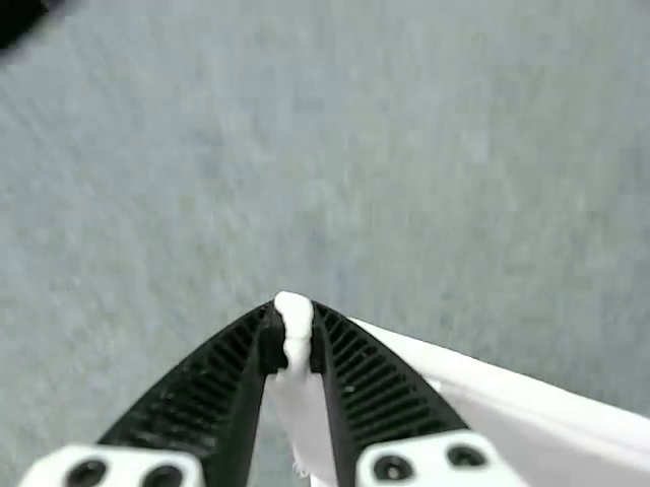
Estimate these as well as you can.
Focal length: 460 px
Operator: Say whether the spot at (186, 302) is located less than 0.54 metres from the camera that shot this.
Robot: yes
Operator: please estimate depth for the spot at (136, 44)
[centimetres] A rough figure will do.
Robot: 36 centimetres
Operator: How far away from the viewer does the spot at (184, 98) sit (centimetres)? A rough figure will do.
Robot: 34 centimetres
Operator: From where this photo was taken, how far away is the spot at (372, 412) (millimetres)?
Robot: 87 millimetres
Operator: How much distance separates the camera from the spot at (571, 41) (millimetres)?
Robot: 315 millimetres
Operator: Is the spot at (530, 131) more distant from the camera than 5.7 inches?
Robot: yes
